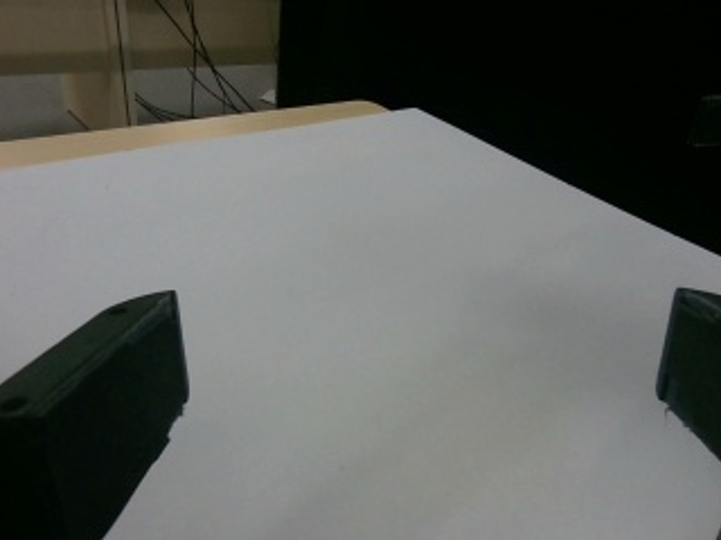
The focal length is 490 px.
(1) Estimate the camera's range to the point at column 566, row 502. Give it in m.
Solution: 0.241 m.
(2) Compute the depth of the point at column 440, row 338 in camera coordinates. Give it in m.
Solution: 0.326 m.
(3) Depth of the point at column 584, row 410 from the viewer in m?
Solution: 0.292 m.
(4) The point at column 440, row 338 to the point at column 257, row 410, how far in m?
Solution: 0.130 m.
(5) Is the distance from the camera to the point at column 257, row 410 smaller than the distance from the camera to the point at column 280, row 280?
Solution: Yes.
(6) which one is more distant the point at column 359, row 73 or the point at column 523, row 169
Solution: The point at column 359, row 73.
